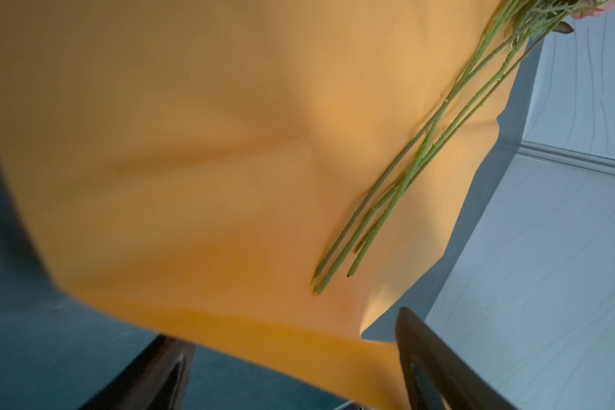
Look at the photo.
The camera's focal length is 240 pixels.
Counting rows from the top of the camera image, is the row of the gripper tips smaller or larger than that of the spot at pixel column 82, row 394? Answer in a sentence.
The row number is smaller for the gripper tips.
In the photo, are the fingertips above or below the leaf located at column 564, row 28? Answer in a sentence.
In the photo, the fingertips are below the leaf located at column 564, row 28.
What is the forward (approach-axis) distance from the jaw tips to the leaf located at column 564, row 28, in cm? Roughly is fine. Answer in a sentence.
The leaf located at column 564, row 28 lies ahead of the gripper tips, along the gripper axis, by 27 cm.
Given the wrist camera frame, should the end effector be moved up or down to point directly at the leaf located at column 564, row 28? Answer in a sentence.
In my own camera frame, to point at the leaf located at column 564, row 28 I have to go up.
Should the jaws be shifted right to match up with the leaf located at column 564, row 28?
yes
